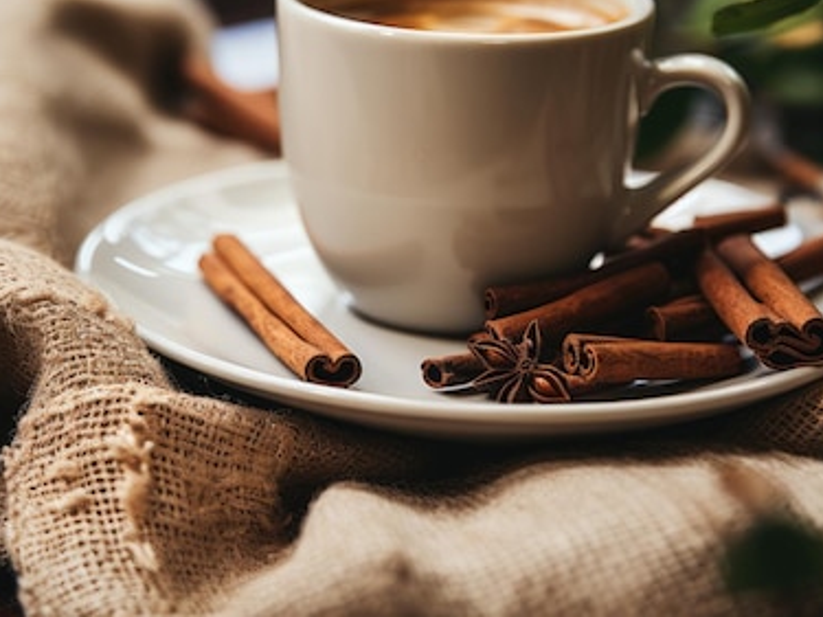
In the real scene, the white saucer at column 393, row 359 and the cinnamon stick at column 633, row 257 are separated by 5.4 cm, point to point.
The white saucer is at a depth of 41.5 cm.
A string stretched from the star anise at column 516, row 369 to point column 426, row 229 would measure 3.8 cm.
